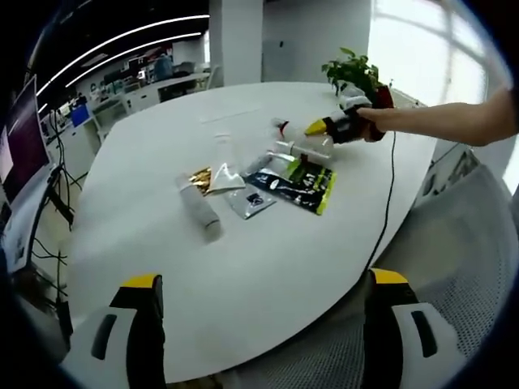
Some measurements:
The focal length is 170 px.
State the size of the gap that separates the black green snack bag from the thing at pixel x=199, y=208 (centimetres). 9.0
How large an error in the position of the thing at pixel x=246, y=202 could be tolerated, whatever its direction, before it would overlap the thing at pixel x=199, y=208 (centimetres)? 3.4
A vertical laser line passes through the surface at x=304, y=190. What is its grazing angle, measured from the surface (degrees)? 88
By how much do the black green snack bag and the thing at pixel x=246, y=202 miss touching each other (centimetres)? 1.0
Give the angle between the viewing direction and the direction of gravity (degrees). 44
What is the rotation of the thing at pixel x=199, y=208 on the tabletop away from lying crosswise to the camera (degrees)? 48
